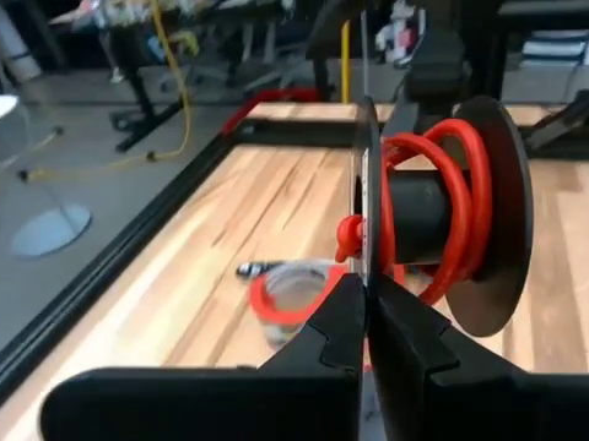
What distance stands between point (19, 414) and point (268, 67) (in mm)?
3217

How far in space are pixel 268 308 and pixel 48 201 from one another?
99.25 inches

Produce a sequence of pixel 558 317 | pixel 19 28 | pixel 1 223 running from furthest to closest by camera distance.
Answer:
pixel 19 28 > pixel 1 223 > pixel 558 317

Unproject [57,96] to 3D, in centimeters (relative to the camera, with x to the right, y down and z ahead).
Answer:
(-236.9, -124.6, 410.7)

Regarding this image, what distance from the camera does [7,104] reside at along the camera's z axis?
1.78 meters

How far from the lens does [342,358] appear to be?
0.197 ft

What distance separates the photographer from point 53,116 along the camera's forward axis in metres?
3.64

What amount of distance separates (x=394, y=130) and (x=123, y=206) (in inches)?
76.25

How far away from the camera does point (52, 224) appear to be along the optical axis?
7.177 ft

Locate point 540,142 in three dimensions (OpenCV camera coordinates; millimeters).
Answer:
(362, -115, 561)

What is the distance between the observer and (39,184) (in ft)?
8.68

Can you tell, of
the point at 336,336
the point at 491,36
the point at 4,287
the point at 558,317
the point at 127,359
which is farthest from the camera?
the point at 4,287

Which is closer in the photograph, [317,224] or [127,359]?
[127,359]

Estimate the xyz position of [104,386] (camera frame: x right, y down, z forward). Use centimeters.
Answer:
(-1.7, 1.5, 3.5)

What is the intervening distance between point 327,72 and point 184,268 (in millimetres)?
2176

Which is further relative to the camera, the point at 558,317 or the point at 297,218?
the point at 297,218

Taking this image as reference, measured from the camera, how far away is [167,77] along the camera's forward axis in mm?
3692

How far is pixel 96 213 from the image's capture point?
2.24 metres

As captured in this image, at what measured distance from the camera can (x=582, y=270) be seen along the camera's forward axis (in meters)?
0.41

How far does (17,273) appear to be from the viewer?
1.94m

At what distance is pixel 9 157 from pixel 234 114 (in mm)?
1721

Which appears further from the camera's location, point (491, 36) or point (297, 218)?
point (491, 36)

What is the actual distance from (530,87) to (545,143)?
89.91 inches
